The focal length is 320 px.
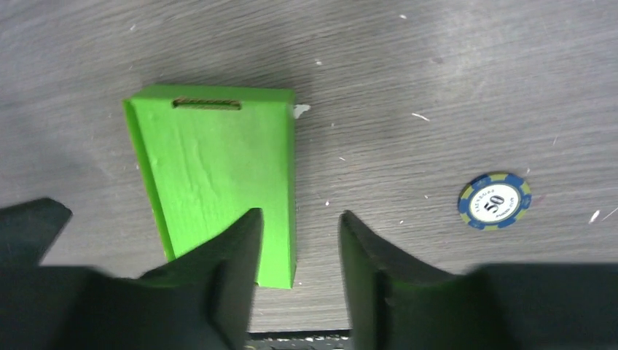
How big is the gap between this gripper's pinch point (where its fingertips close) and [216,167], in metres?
0.054

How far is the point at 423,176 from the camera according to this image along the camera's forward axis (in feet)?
0.611

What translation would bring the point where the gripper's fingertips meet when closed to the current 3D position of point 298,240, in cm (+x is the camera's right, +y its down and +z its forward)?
(-0.2, 2.5, 7.2)

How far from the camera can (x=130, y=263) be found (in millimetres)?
253

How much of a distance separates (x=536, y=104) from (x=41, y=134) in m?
0.292

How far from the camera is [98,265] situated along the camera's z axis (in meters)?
0.259

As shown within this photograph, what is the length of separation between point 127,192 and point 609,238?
12.35 inches

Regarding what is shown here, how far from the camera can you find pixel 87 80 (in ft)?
0.590

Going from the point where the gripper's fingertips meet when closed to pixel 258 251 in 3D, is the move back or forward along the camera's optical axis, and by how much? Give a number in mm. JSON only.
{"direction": "back", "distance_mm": 49}

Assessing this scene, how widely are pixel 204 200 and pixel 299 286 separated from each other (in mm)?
110

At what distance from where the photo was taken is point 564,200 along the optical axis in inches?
7.21

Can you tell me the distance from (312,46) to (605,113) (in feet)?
0.497

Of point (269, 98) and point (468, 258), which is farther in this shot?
point (468, 258)

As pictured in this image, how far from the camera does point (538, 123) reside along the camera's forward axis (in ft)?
0.537

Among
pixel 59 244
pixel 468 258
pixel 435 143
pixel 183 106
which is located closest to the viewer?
pixel 183 106

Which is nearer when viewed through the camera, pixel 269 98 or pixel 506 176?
pixel 269 98

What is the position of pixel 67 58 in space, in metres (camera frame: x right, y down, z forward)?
(-0.133, -0.067, 0.174)

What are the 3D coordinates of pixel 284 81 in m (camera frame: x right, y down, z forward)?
(-0.011, -0.052, 0.168)

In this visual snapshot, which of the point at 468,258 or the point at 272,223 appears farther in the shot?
the point at 468,258

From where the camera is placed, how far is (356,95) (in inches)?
6.57

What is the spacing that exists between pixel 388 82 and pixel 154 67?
0.415 ft

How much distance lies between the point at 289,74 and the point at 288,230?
8.8 centimetres

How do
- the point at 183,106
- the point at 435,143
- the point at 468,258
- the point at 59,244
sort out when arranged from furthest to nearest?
the point at 59,244
the point at 468,258
the point at 435,143
the point at 183,106

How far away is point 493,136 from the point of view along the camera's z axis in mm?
170

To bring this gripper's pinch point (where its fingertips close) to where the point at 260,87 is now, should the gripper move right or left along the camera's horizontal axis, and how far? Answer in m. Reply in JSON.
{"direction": "left", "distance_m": 0.021}

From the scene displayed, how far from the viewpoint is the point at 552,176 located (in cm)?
17.7

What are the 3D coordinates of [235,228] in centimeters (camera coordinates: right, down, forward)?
(-2.6, 1.9, 11.9)
